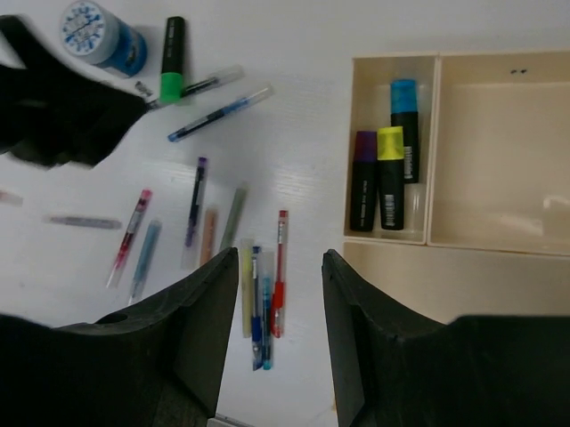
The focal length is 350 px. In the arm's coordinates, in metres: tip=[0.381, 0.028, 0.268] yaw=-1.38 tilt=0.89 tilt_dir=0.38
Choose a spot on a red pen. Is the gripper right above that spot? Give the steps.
Red pen: pixel (278, 322)
Spot straight below the gripper: (341, 227)
Error right in the picture ≈ -0.075 m
Error up in the picture ≈ -0.112 m
Picture right, in the arm's axes = (cos(yaw), sin(yaw)) = (cos(-1.38), sin(-1.38)) = (0.190, -0.982)
Picture up, in the arm's axes = (-sin(yaw), cos(yaw)) = (0.982, 0.190)
Move = error right * picture right + error up * picture up = -0.075 * (0.190, -0.982) + (-0.112) * (0.982, 0.190) = (-0.124, 0.052) m
Target = tip + move = (0.381, 0.028) + (-0.124, 0.052) = (0.257, 0.080) m
Length of the move = sqrt((-0.124)^2 + 0.052^2) = 0.134 m
Lined up (within 0.02 m)? 0.134 >= 0.02, so no
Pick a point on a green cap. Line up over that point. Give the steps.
Green cap: pixel (171, 80)
Spot straight below the gripper: (341, 227)
Error right in the picture ≈ -0.197 m
Error up in the picture ≈ 0.173 m
Picture right, in the arm's axes = (cos(yaw), sin(yaw)) = (cos(-1.38), sin(-1.38)) = (0.190, -0.982)
Picture up, in the arm's axes = (-sin(yaw), cos(yaw)) = (0.982, 0.190)
Move = error right * picture right + error up * picture up = -0.197 * (0.190, -0.982) + 0.173 * (0.982, 0.190) = (0.132, 0.226) m
Target = tip + move = (0.381, 0.028) + (0.132, 0.226) = (0.513, 0.254) m
Length of the move = sqrt(0.132^2 + 0.226^2) = 0.262 m
Lined up already (within 0.02 m)? 0.262 >= 0.02, so no
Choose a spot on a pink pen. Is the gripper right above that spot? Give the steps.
Pink pen: pixel (135, 221)
Spot straight below the gripper: (341, 227)
Error right in the picture ≈ -0.262 m
Error up in the picture ≈ 0.005 m
Picture right, in the arm's axes = (cos(yaw), sin(yaw)) = (cos(-1.38), sin(-1.38)) = (0.190, -0.982)
Picture up, in the arm's axes = (-sin(yaw), cos(yaw)) = (0.982, 0.190)
Move = error right * picture right + error up * picture up = -0.262 * (0.190, -0.982) + 0.005 * (0.982, 0.190) = (-0.045, 0.258) m
Target = tip + move = (0.381, 0.028) + (-0.045, 0.258) = (0.336, 0.286) m
Length of the move = sqrt((-0.045)^2 + 0.258^2) = 0.262 m
Lined up (within 0.02 m)? 0.262 >= 0.02, so no
